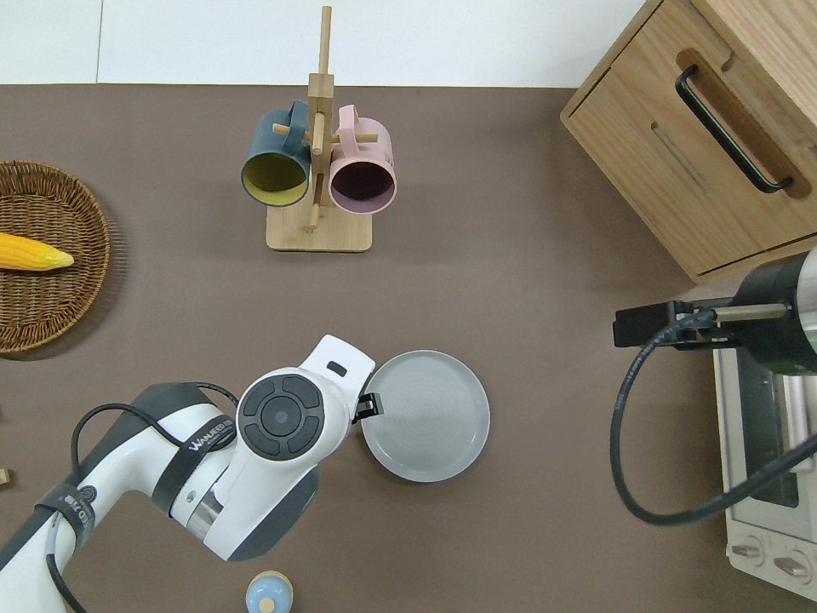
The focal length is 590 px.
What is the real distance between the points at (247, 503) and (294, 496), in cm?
4.1
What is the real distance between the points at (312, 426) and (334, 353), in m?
0.17
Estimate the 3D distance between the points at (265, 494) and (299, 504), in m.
0.04
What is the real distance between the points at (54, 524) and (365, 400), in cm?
36.4
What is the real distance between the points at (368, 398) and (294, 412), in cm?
25.0
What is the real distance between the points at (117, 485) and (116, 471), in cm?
1.3
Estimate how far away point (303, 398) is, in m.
0.47
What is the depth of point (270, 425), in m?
0.46
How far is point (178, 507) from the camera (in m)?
0.49
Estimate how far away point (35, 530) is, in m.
0.42
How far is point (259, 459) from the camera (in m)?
0.46
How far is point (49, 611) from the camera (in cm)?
38.6
